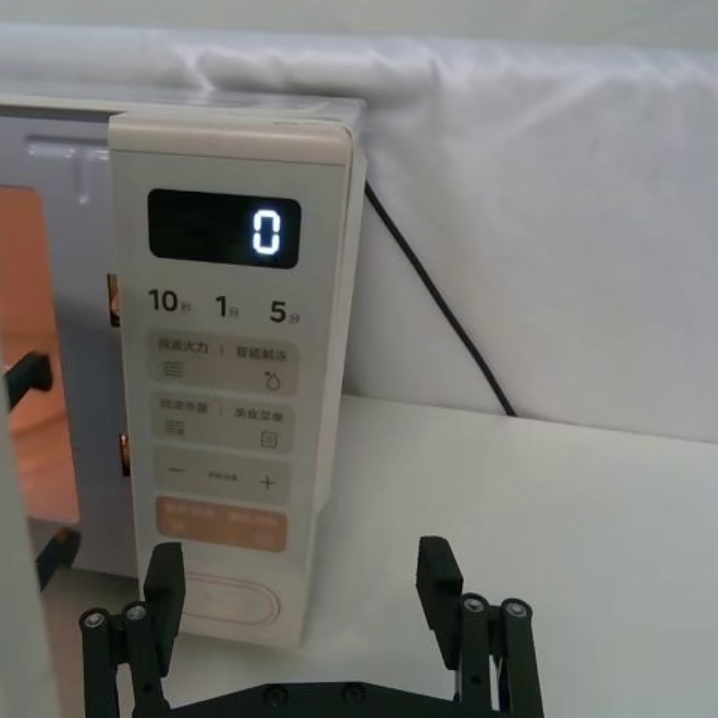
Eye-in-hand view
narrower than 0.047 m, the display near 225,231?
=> yep
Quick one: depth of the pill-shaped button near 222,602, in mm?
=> Looks like 290 mm.
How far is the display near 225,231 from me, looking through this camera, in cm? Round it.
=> Maybe 21 cm.
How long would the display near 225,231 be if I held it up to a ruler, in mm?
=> 54 mm end to end.
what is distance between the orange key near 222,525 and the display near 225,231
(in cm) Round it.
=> approx 13 cm
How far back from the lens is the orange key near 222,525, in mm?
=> Its depth is about 267 mm.
